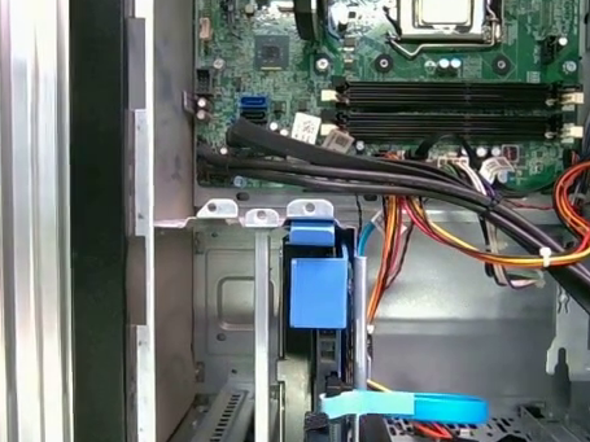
Give me the range from the camera to pixel (35, 440). Answer in a sentence.
The depth is 36.4 centimetres.
distance camera pixel (407, 106)
Tell me briefly.
Looks like 32.2 centimetres.
Distance from the motherboard at (393, 46) to the disk at (318, 292)? Tell me briefly.
Just about 20.1 centimetres.
Estimate the camera's range to the disk at (318, 292). Tell me briefly.
Approximately 19.1 centimetres.
does the drive cage at (240, 306) exceed 50 centimetres in distance from the camera
Answer yes or no.
no
